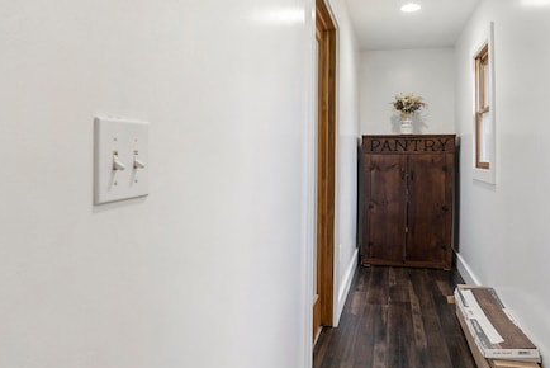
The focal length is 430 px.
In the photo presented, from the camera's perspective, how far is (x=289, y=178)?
167 cm

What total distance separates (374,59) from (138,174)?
16.3 ft

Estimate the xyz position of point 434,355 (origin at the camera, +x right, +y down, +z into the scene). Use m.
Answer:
(0.96, 1.03, 2.54)

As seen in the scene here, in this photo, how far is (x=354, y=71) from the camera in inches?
173

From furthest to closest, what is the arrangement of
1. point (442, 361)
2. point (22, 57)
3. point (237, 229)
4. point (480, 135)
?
point (480, 135) > point (442, 361) > point (237, 229) > point (22, 57)

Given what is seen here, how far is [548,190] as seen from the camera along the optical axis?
1.96m

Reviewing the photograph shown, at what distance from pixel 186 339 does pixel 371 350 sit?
2.08 metres

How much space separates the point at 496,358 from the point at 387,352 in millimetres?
698

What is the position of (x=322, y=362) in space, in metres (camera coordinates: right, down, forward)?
(0.28, 1.04, 2.53)

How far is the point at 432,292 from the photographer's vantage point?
3698 mm

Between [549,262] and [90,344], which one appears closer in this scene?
[90,344]

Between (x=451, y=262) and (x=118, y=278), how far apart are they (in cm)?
451

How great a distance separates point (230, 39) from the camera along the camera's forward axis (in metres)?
1.02

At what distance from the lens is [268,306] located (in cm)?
142

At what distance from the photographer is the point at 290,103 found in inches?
65.2

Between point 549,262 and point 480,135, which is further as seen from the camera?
point 480,135

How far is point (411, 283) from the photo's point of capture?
3964 mm

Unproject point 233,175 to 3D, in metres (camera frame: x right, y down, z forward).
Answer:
(-0.10, -0.02, 1.07)

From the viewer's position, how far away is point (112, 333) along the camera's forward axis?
0.63 m

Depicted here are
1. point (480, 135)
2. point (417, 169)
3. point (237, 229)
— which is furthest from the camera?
point (417, 169)

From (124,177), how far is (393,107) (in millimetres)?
4868

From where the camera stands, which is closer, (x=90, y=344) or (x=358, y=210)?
(x=90, y=344)

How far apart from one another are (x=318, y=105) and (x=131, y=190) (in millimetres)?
2381
